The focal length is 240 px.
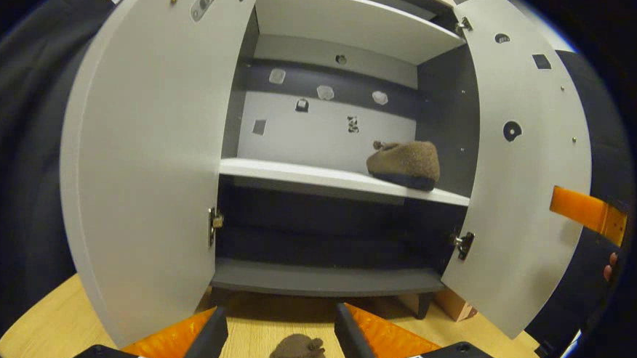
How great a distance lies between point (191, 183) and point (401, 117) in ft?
2.099

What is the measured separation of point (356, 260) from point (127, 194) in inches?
18.04

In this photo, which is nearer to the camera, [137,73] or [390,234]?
[137,73]

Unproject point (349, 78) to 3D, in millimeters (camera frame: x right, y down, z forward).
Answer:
(102, -341, 630)

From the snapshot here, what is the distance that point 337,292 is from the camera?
0.342 metres

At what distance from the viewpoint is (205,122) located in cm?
24.1

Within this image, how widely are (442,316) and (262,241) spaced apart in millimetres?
520

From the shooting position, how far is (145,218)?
0.132 m

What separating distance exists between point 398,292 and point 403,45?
0.700 metres

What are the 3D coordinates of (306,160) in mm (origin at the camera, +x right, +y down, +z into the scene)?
(-32, -60, 647)

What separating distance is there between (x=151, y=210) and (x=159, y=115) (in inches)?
3.28

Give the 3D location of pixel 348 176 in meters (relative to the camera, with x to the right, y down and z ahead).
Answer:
(0.056, -0.007, 0.425)

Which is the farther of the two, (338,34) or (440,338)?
(338,34)

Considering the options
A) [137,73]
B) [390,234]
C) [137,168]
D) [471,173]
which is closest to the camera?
[137,73]

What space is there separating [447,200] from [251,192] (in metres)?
0.469

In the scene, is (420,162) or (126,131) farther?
(420,162)

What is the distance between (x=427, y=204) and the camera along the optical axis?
0.552 m

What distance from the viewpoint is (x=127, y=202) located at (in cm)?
11.1

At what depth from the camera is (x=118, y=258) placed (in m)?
0.097

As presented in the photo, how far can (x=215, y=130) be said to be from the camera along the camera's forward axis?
0.927 ft

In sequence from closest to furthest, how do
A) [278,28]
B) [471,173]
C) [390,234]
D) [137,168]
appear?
[137,168], [471,173], [278,28], [390,234]

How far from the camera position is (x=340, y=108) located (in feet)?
2.098

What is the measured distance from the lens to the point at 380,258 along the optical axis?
1.620 feet
